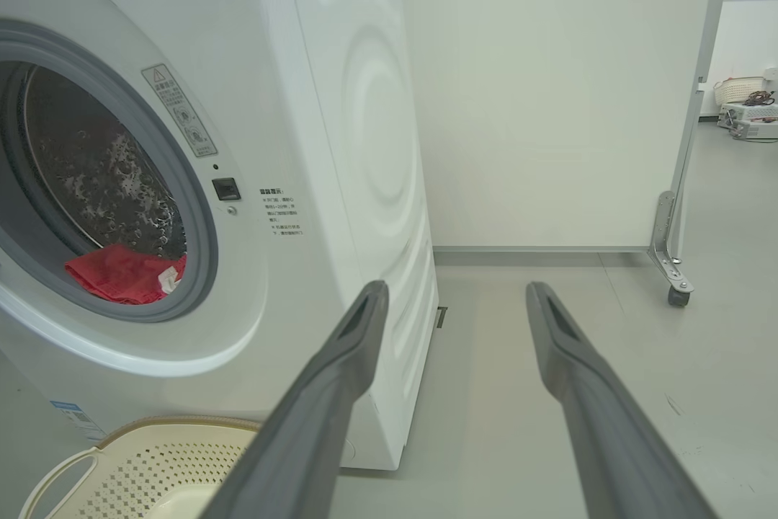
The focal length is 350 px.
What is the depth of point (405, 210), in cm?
58.5
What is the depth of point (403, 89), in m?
0.57
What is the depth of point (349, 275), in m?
0.36
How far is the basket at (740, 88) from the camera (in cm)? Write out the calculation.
True size ≈ 35.6 cm
Edges: (715, 93), (762, 85)
Size in pixels = √((762 − 715)² + (93 − 85)²) = 48 px
Distance = focal length × true size / size in pixels = 350 × 35.6 / 48 = 259.6 cm
